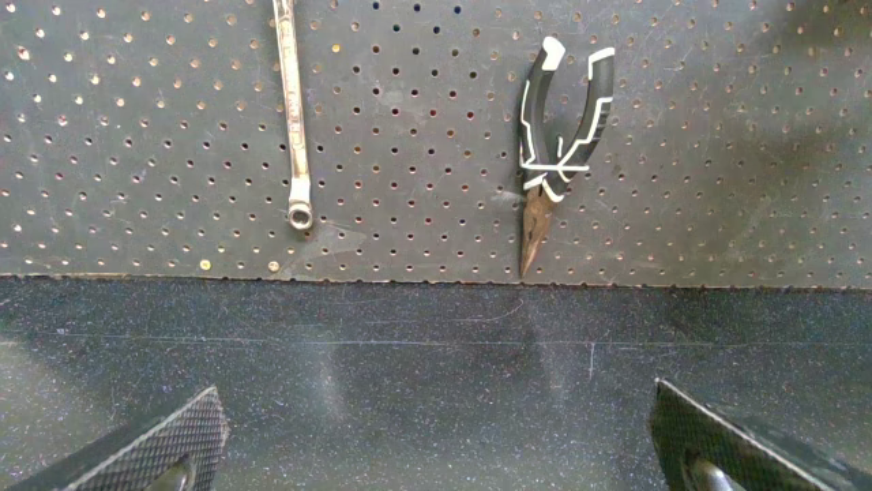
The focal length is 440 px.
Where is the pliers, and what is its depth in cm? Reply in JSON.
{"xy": [542, 165], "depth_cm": 28.5}
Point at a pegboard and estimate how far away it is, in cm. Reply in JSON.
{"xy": [718, 199], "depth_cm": 33.9}
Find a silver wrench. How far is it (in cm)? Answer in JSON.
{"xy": [301, 182], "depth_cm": 30.8}
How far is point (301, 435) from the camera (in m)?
0.24
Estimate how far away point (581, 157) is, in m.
0.28
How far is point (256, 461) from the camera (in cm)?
22.8
